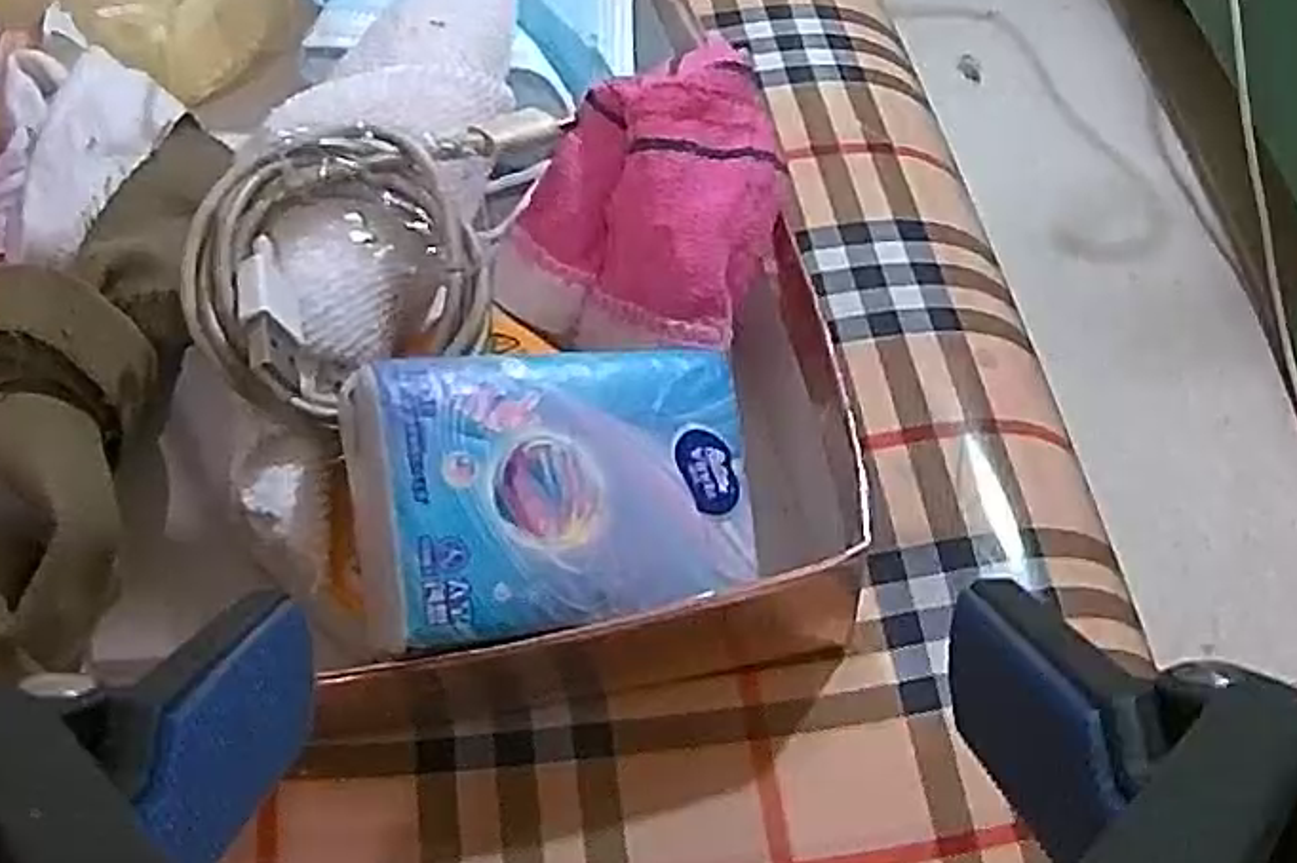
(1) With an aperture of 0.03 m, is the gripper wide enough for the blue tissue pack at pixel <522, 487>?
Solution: No
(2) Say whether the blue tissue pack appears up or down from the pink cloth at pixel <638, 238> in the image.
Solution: Down
